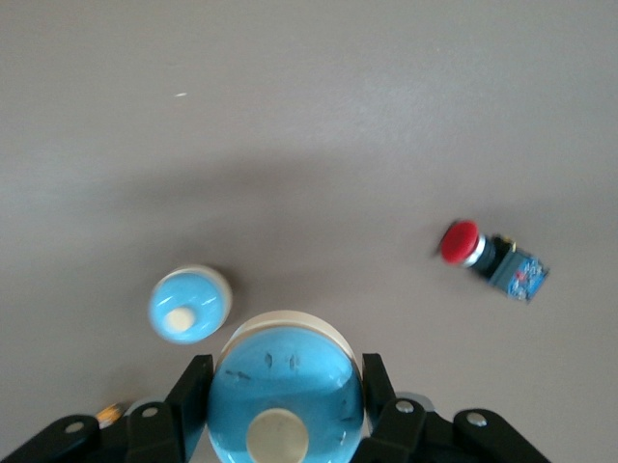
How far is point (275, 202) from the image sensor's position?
1.002 feet

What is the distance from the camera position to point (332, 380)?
124 millimetres

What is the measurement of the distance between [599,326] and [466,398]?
0.133 meters

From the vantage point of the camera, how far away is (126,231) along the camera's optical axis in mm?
311

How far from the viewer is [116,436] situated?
0.353 feet

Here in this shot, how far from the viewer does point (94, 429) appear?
0.104 m

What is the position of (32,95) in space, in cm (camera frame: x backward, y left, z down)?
(-28.7, 21.6, -10.7)

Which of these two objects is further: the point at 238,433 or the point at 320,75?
the point at 320,75

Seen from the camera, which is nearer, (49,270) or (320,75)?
(320,75)

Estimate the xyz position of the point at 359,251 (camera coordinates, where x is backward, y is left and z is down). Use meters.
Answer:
(-0.314, -0.041, 0.015)

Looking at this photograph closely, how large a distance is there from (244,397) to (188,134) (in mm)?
231

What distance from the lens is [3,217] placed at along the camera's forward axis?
307mm

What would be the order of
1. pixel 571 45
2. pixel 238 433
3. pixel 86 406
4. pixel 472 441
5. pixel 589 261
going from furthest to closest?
pixel 86 406 > pixel 589 261 > pixel 571 45 > pixel 238 433 > pixel 472 441

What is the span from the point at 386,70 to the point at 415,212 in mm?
113

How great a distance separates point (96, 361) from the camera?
335 mm

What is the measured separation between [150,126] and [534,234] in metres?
0.326

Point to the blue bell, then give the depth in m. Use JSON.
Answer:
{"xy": [286, 385], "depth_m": 0.119}

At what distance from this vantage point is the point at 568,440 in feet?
1.160
